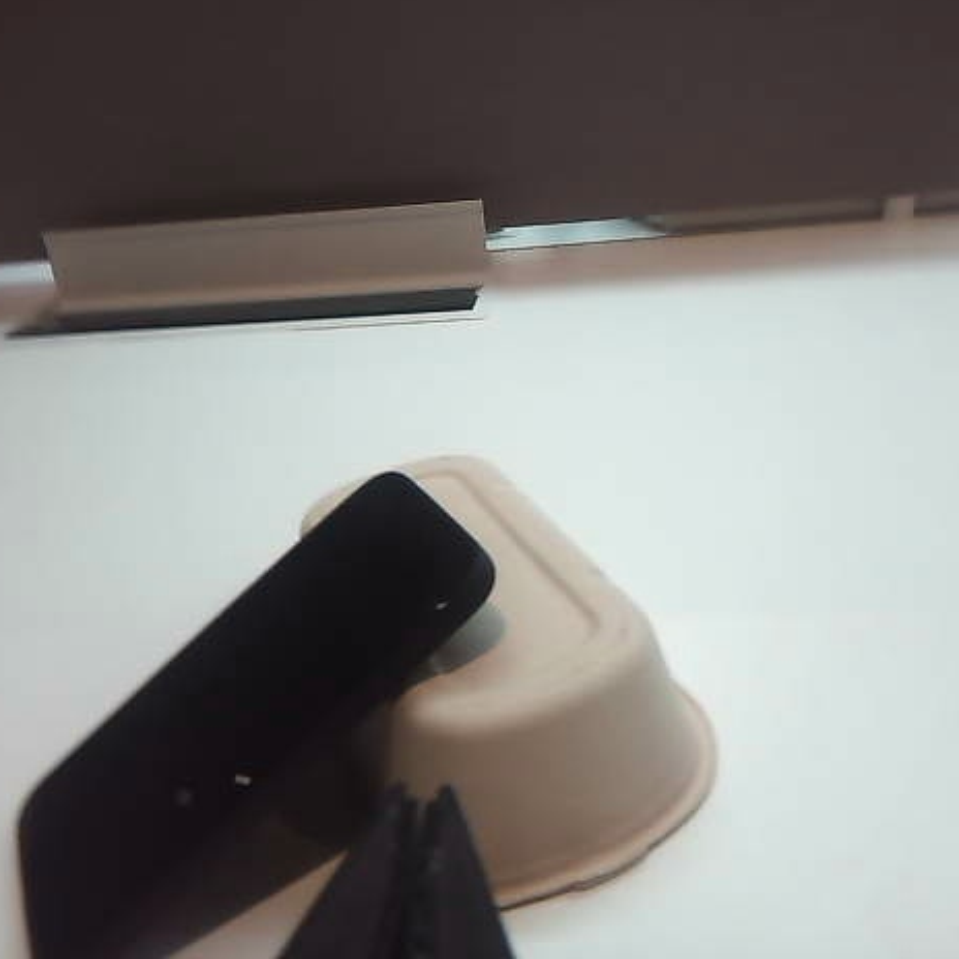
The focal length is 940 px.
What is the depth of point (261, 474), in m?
0.500
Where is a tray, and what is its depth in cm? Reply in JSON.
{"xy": [565, 712], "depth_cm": 25.7}
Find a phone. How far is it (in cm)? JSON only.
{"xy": [255, 724], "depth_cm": 26.8}
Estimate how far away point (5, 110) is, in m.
0.767
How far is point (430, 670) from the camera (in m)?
0.272
